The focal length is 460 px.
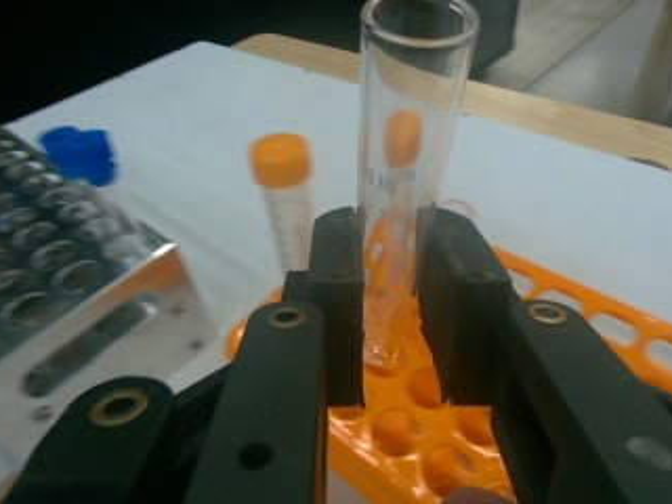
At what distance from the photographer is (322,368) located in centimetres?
6.6

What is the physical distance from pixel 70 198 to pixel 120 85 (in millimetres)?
344

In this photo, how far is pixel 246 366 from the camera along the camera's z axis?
0.212 feet

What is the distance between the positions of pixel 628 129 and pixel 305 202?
0.37 m

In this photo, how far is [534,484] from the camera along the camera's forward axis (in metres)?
0.07

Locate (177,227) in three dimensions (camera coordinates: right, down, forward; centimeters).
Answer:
(-11.6, -1.8, 33.9)

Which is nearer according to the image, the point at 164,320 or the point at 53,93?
the point at 164,320

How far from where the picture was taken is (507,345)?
75 mm

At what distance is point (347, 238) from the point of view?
0.09 metres

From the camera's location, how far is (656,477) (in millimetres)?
44

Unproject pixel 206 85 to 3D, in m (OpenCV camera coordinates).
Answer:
(-0.143, -0.186, 0.512)

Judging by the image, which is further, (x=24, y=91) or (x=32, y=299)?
(x=24, y=91)

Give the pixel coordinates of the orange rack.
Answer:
[593,316]

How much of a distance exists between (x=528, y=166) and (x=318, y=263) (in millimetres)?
309

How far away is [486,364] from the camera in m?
0.08

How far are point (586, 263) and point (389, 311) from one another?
0.22 metres

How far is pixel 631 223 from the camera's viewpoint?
0.29 metres

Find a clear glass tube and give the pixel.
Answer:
(406, 158)

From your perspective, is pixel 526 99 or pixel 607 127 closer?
pixel 607 127
